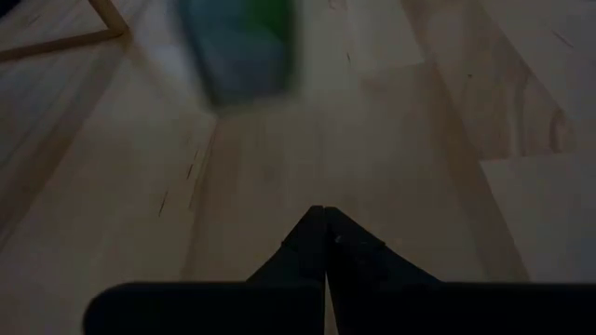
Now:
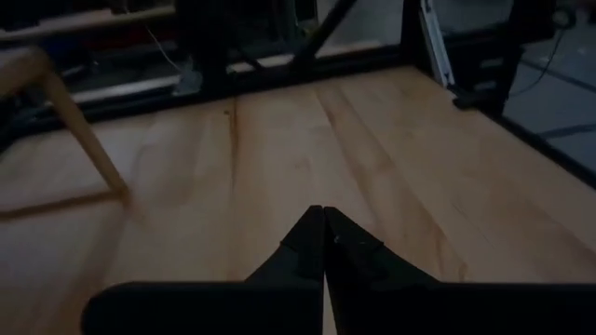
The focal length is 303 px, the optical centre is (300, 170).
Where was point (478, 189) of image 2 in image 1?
out of view
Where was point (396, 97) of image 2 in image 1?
out of view
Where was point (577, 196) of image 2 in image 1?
out of view
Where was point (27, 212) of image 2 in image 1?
[32, 54]
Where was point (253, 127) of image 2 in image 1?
out of view
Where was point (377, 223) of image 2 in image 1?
[429, 61]
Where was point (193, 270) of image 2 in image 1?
[182, 109]
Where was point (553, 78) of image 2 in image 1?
out of view
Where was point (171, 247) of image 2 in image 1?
[163, 85]
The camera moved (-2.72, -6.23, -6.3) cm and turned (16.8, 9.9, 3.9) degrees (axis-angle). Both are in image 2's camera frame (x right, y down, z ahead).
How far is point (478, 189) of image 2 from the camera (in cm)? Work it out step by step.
Same point in image 1: out of view, so can't triangulate
Estimated depth ≈ 29.3 cm
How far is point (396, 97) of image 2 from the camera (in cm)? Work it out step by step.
Same point in image 1: out of view, so can't triangulate
Estimated depth ≈ 46.7 cm
